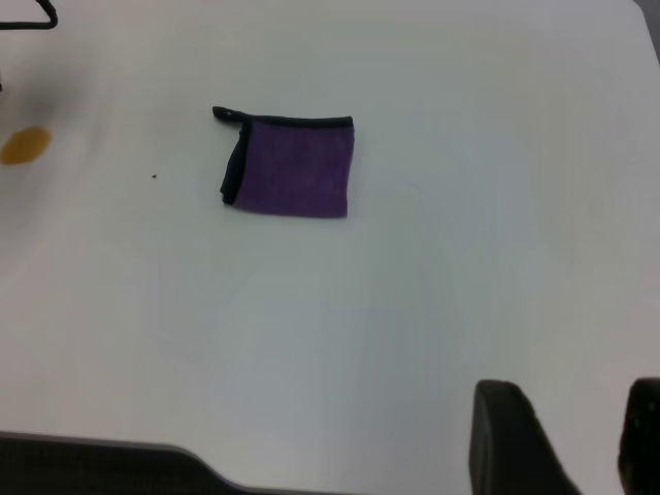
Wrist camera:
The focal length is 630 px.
**What's the range from the camera to the spot at x=285, y=270?**
53.1 centimeters.

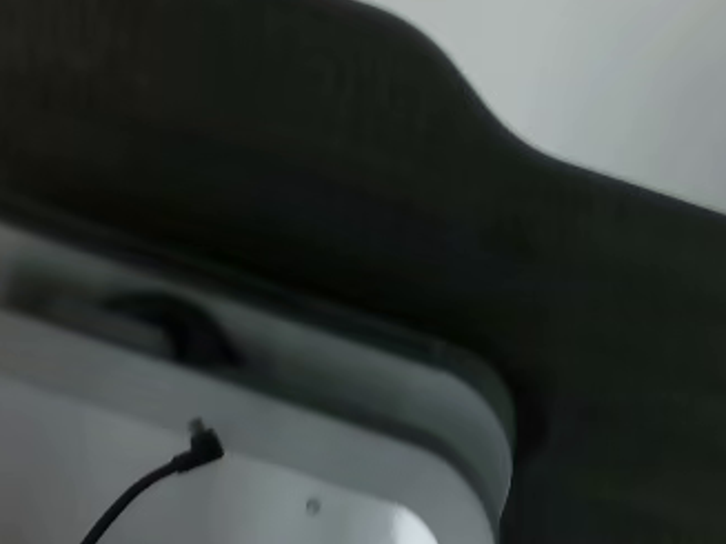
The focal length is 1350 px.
**What's the range from the camera to the spot at x=571, y=43?**
40.0 centimeters.

